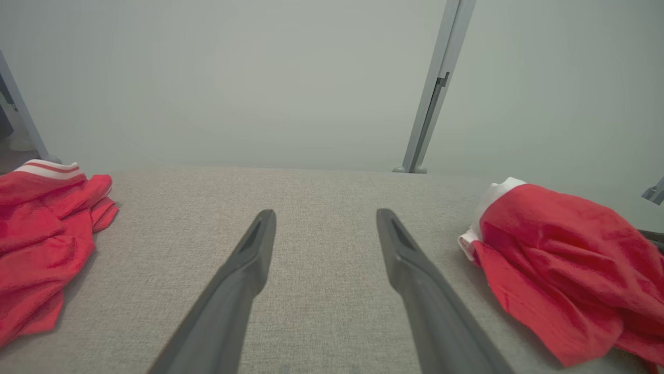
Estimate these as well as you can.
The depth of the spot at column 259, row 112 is 0.63 m.
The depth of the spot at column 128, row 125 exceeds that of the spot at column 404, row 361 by 0.43 m.
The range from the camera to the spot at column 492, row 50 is 0.61 m.
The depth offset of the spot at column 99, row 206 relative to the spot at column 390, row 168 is -0.50 m.
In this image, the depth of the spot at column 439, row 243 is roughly 0.28 m.
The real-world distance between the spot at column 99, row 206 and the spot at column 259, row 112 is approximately 0.43 m.
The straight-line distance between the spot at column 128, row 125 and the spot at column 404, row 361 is 0.77 m.
